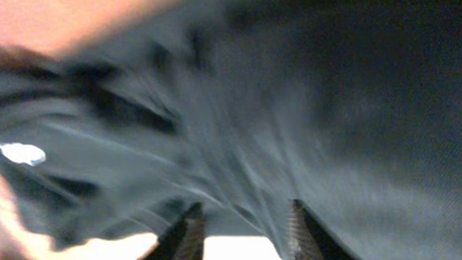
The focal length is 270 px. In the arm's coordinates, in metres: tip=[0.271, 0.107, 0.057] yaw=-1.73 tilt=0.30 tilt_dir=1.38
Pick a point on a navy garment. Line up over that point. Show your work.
Navy garment: pixel (285, 93)
Going straight down, the gripper lands at: (283, 134)
Offset right in the picture ≈ 0.000 m
Offset up in the picture ≈ 0.026 m
Picture right, in the arm's axes = (cos(yaw), sin(yaw)) = (cos(-1.73), sin(-1.73)) = (-0.159, -0.987)
Picture up, in the arm's axes = (-sin(yaw), cos(yaw)) = (0.987, -0.159)
Move = offset right · picture right + offset up · picture up = 0.000 · (-0.159, -0.987) + 0.026 · (0.987, -0.159) = (0.026, -0.004) m
Goal = tip + move = (0.271, 0.107) + (0.026, -0.004) = (0.297, 0.103) m
Distance to move = √(0.026² + (-0.004)²) = 0.026 m
Lined up before the move (within 0.02 m)? 0.026 ≥ 0.02, so no
